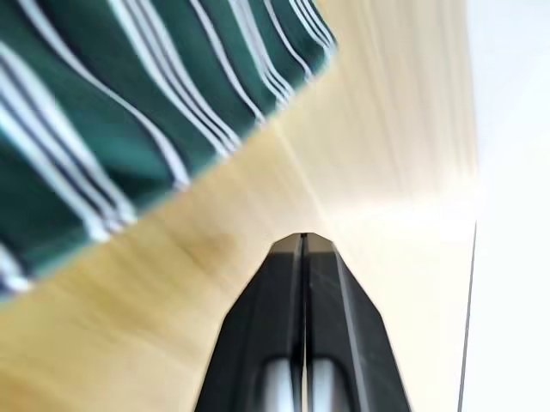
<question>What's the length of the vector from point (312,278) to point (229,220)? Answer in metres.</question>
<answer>0.054 m</answer>
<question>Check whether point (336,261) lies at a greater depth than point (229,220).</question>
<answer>No</answer>
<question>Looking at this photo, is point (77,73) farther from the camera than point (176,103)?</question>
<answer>No</answer>
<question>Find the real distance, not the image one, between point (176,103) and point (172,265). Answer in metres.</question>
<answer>0.056 m</answer>
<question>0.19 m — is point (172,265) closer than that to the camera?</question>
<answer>Yes</answer>
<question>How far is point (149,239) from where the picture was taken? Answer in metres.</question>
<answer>0.086 m</answer>
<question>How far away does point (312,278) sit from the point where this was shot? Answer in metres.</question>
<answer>0.066 m</answer>
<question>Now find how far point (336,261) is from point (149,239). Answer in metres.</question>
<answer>0.060 m</answer>
